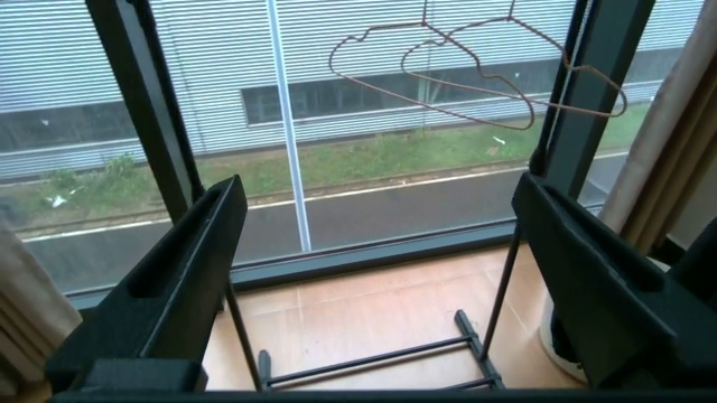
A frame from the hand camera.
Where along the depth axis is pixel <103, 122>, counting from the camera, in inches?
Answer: roughly 43.5 in
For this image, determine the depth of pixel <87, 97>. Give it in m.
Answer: roughly 1.055 m
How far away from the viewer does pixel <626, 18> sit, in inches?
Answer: roughly 46.5 in
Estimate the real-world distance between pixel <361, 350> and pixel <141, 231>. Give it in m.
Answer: roughly 0.915 m
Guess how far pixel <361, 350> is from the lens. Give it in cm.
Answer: roughly 126.0 cm
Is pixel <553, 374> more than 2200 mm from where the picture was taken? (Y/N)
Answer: N
